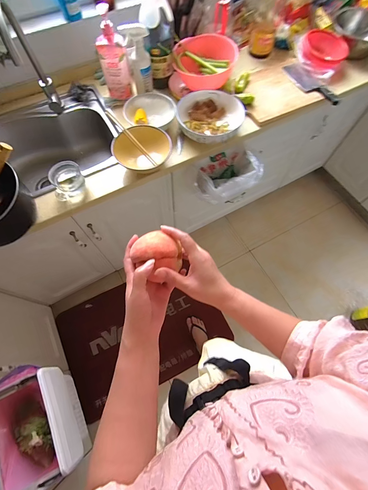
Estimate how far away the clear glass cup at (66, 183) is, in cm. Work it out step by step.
Edge pixels: (58, 162), (74, 197)
True size ≈ 11.3 cm
Apparent size = √((74 − 58)² + (197 − 162)²) = 38 px
Focal length ≈ 240 px
Depth = focal length × true size / apparent size = 240 × 11.3 / 38 = 71.4 cm
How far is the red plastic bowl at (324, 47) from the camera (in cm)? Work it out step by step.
Edge pixels: (299, 48), (348, 48)
True size ≈ 18.1 cm
Apparent size = 348 − 299 = 49 px
Depth = focal length × true size / apparent size = 240 × 18.1 / 49 = 88.7 cm
